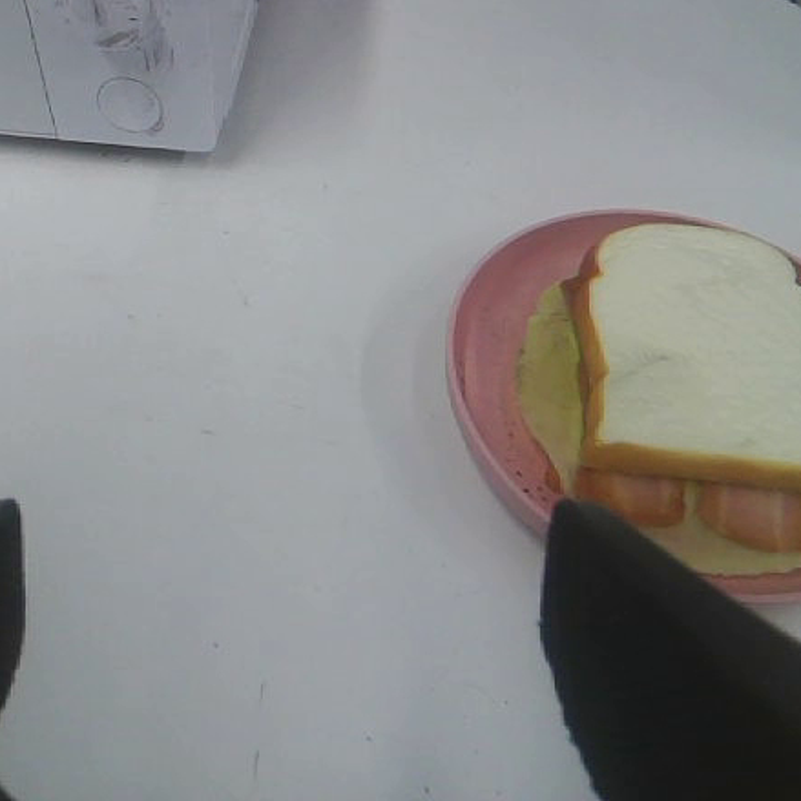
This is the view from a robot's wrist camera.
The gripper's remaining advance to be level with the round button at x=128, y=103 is 413 mm.
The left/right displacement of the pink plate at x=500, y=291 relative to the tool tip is 113 mm to the right.
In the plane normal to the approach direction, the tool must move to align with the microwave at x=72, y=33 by 103 mm to the left and 46 mm up.
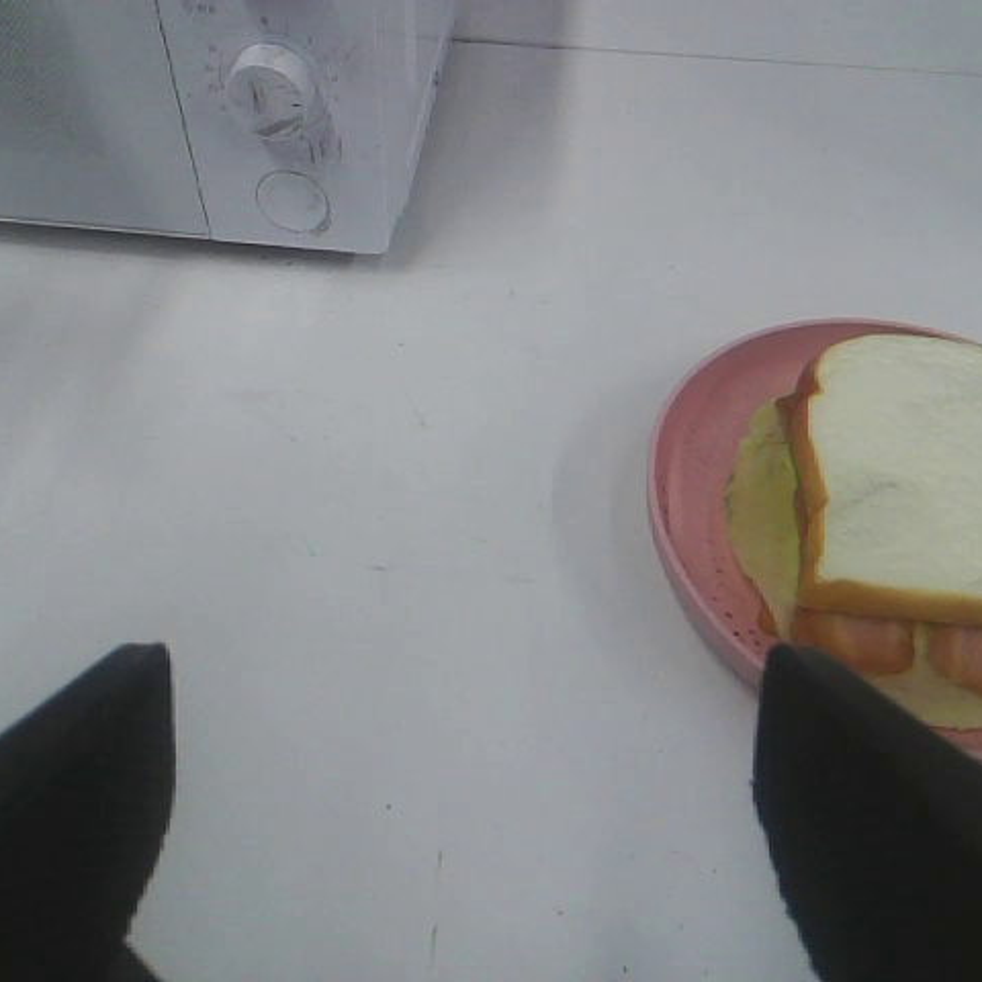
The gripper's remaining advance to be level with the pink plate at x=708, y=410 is 327 mm.
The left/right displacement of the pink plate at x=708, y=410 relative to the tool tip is 113 mm to the right.
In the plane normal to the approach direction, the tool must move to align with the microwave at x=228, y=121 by 103 mm to the left and 46 mm up.
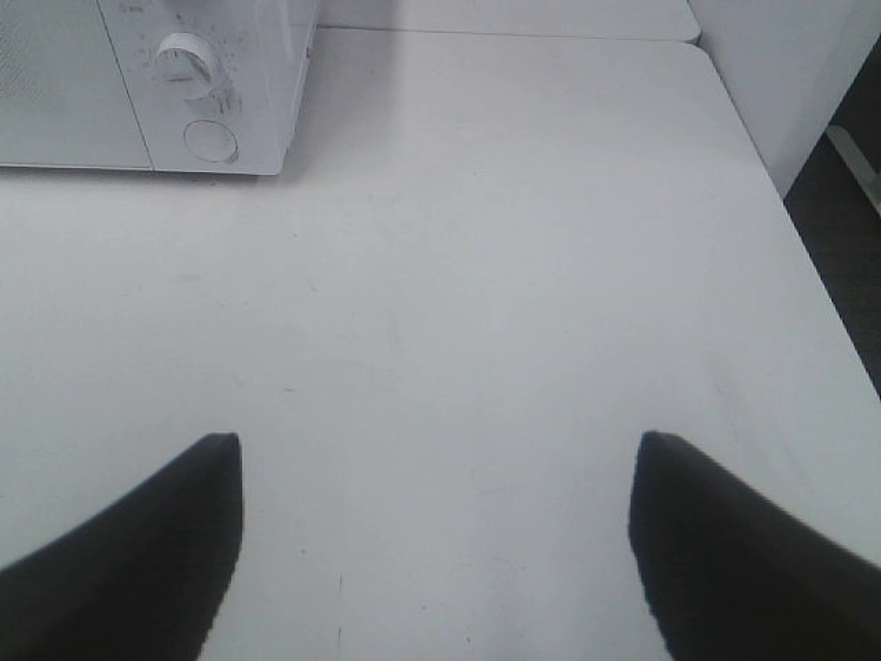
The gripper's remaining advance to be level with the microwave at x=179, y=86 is 358 mm.
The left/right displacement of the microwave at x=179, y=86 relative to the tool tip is 156 mm to the left.
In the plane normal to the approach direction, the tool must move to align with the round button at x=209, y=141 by 154 mm to the left and 6 mm up.
